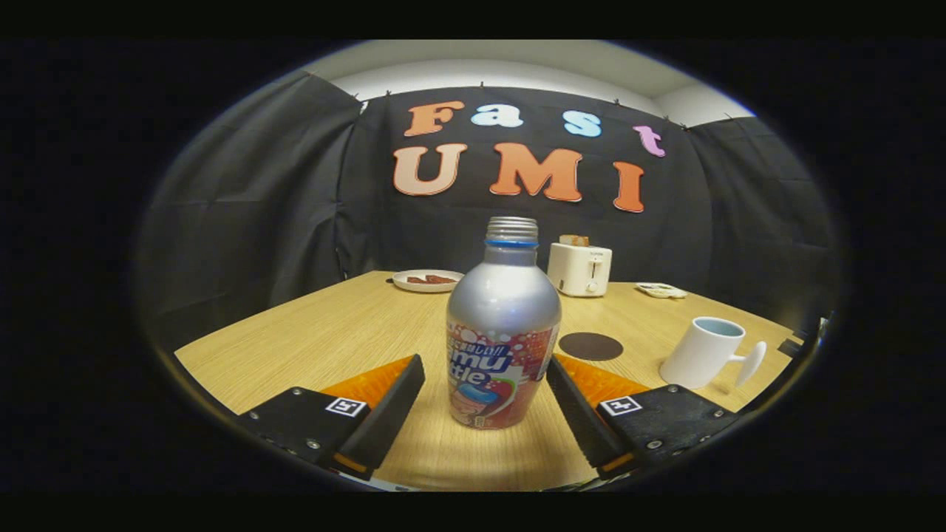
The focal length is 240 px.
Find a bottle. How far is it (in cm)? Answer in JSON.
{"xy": [503, 324], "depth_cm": 11.9}
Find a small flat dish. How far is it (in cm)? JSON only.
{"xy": [661, 291], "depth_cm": 54.2}
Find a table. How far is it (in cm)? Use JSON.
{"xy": [324, 332], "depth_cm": 30.5}
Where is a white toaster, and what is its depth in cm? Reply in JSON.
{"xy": [579, 268], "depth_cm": 55.3}
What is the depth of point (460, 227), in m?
0.86
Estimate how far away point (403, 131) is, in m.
0.80
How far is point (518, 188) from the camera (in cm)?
80.3
